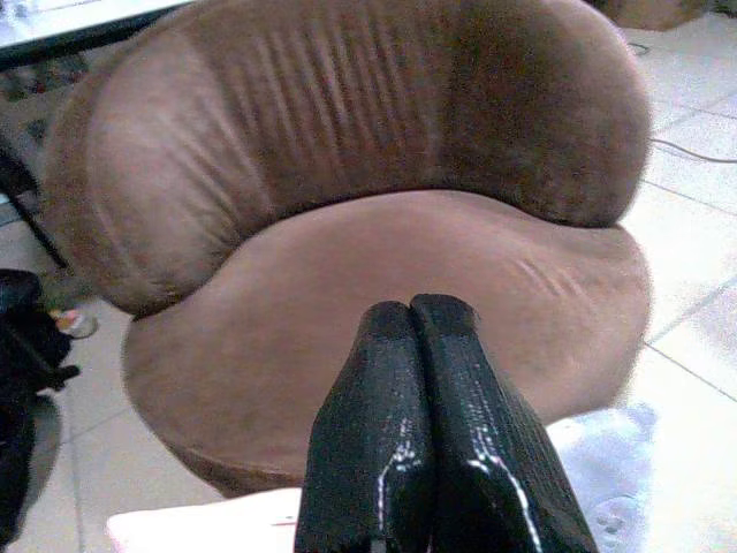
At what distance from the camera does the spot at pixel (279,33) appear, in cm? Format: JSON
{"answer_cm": 77.1}
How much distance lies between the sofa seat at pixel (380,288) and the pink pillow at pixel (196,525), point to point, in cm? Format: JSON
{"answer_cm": 34.6}
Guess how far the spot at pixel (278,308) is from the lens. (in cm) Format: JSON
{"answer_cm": 64.5}
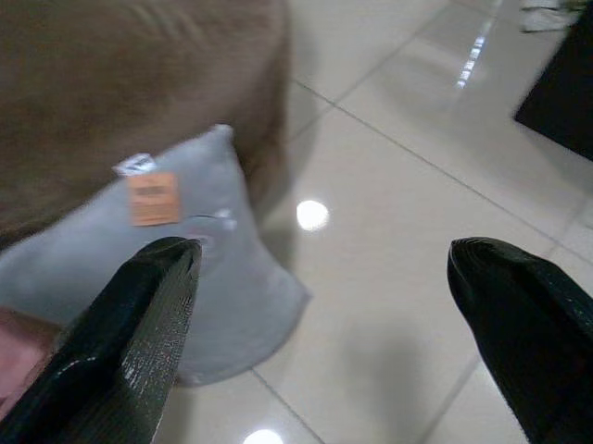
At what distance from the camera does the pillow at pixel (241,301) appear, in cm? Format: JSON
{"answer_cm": 47.2}
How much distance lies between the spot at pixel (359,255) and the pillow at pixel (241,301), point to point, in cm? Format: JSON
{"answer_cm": 32.7}
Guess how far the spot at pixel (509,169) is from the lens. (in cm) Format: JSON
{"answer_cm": 82.4}
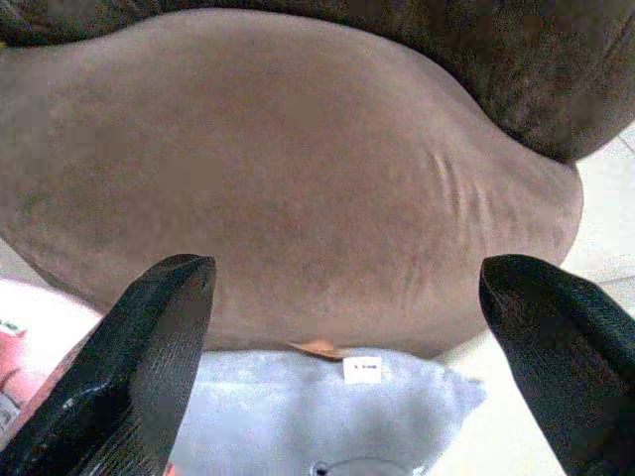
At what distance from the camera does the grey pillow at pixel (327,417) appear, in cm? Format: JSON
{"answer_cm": 30.8}
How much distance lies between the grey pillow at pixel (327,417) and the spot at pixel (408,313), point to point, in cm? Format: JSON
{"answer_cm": 12.3}
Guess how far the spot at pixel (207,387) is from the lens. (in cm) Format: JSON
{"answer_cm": 31.8}
